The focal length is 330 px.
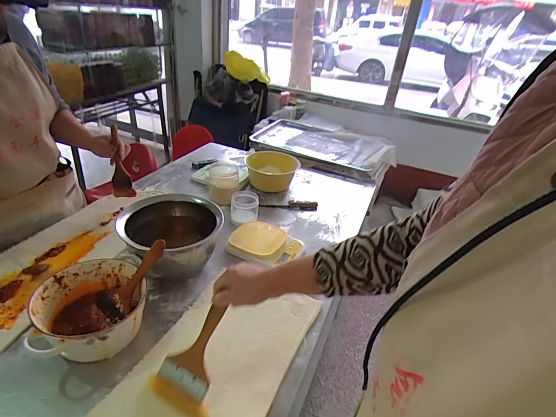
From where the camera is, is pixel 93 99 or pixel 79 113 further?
pixel 79 113

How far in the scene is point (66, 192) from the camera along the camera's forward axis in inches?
37.96

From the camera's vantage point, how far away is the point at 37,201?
0.89 meters

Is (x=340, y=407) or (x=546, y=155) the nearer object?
(x=546, y=155)

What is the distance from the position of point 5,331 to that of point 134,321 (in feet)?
0.85

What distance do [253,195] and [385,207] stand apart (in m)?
1.65

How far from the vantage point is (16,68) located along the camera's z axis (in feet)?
2.64

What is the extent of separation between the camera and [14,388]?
0.56 metres

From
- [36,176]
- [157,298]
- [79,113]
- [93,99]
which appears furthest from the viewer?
[79,113]

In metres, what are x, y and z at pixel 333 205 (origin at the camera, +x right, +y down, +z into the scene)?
(0.194, -0.011, 1.156)

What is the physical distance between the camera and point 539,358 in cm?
13.6

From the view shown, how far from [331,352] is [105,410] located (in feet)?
3.87

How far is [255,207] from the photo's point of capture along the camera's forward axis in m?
0.98

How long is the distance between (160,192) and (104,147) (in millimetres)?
226

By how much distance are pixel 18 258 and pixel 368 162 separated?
124.2 cm

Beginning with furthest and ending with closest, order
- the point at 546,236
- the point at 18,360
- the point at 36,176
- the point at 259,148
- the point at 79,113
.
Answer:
the point at 79,113
the point at 259,148
the point at 36,176
the point at 18,360
the point at 546,236

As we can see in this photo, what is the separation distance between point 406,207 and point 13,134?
7.628 feet

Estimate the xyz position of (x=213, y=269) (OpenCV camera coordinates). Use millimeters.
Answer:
(-163, 154, 846)

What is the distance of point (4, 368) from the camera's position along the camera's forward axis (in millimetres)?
582

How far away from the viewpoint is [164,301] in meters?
0.74

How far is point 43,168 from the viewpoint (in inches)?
35.27

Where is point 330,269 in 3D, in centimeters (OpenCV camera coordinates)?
(7.5, 8.8, 47.8)
